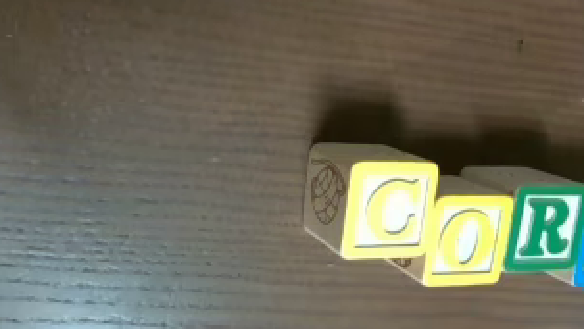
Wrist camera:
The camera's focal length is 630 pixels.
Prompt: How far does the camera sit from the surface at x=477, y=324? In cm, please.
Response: 25.4 cm

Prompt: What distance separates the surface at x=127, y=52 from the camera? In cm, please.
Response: 18.3 cm

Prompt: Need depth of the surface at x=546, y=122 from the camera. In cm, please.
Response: 24.6 cm

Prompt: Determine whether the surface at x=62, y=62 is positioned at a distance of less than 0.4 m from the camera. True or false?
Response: true

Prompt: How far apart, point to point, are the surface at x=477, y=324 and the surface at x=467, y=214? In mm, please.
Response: 72 mm

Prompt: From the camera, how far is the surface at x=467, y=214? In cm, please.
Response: 20.3 cm

